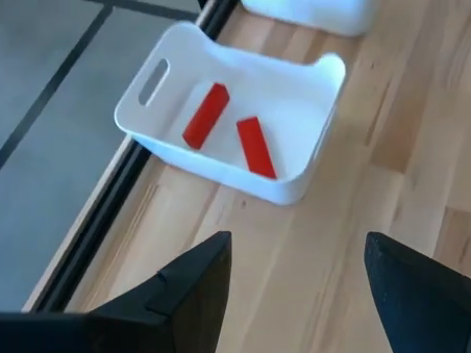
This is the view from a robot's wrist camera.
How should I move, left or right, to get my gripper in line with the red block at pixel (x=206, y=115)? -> left
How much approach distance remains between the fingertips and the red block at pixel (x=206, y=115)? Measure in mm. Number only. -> 286
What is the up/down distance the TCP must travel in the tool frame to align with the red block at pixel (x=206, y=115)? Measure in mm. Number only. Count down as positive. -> -6
